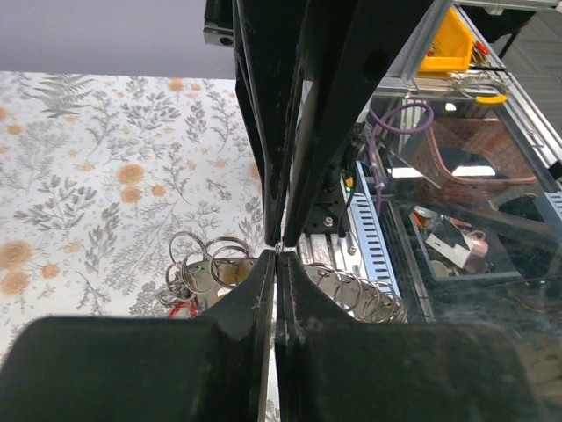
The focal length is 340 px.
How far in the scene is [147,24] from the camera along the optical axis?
0.619 meters

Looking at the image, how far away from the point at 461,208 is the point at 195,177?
44.4 centimetres

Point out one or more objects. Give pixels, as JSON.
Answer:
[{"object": "keyring", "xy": [200, 255]}]

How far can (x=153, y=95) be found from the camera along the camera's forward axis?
24.67 inches

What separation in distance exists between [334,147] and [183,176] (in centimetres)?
45.1

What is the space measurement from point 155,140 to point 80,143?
116mm

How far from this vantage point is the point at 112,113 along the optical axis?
58.8cm

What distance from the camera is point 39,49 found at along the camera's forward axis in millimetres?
633

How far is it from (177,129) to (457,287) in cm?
51.0

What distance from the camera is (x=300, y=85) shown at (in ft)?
0.345

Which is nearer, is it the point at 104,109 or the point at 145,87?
the point at 104,109

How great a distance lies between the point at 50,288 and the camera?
0.412 m

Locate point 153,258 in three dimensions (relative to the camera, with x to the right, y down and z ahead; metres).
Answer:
(-0.172, 0.057, 0.450)

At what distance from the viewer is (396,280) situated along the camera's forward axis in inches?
18.88

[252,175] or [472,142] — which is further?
[472,142]

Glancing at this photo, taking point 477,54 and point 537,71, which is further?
point 537,71

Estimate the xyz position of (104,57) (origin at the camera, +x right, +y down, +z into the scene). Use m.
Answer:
(-0.348, -0.308, 0.658)

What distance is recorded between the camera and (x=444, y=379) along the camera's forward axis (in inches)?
1.18
